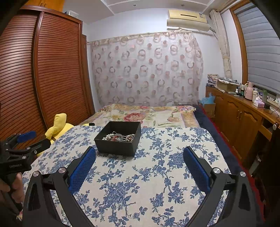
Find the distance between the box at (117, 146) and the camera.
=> 307 mm
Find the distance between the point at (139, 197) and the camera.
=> 188 mm
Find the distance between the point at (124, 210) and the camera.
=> 161 mm
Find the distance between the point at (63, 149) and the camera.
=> 347 mm
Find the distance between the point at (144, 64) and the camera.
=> 1923 mm
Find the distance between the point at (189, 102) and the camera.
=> 2069 mm
